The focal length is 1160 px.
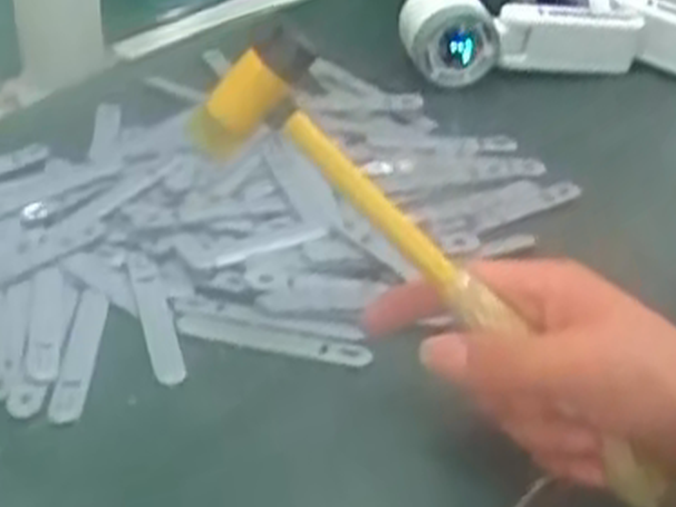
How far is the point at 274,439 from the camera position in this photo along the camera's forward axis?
516 millimetres

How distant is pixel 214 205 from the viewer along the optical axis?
636 mm

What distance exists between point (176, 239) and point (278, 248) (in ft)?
0.177

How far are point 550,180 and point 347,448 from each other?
0.832 ft

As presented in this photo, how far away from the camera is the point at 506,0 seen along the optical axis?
0.802 metres

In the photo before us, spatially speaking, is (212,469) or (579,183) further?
(579,183)

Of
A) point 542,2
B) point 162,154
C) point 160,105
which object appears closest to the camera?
point 162,154

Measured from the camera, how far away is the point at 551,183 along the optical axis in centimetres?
69.4

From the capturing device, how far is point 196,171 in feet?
2.142

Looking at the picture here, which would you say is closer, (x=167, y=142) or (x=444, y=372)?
(x=444, y=372)

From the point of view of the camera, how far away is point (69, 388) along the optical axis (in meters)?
0.517

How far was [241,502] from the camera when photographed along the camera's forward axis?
19.22 inches

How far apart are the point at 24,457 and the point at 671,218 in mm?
366

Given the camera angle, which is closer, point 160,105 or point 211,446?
point 211,446

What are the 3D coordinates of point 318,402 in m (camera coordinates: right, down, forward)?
(-0.009, 0.069, 0.533)

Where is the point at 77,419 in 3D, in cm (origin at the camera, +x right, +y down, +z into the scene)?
(-11.5, 7.3, 50.7)

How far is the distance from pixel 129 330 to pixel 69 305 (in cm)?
3.5

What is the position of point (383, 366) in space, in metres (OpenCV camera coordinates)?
(0.021, 0.053, 0.544)

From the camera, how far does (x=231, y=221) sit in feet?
2.061

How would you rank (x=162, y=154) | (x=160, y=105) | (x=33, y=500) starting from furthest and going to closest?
1. (x=160, y=105)
2. (x=162, y=154)
3. (x=33, y=500)

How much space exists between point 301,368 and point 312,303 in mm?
45

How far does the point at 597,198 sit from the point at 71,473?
34.6cm

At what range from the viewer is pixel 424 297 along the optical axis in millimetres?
511
